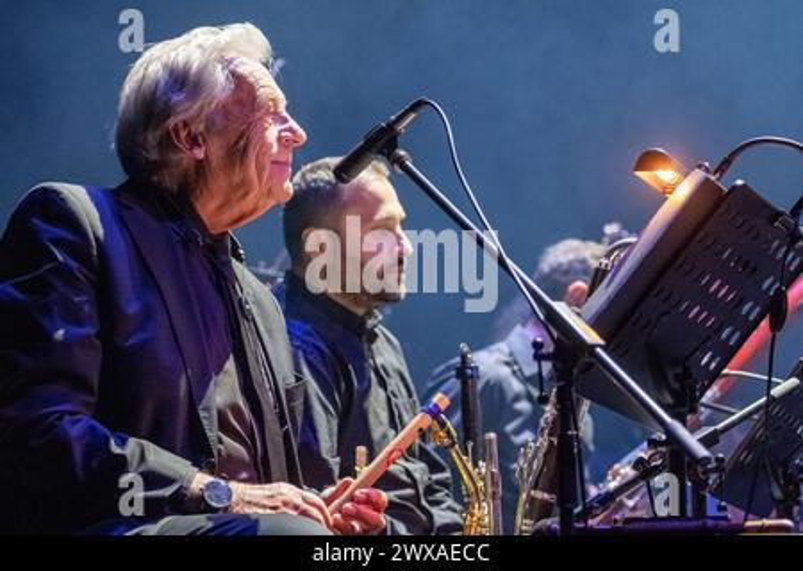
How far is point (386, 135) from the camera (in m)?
5.527
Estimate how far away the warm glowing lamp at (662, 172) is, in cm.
562.5
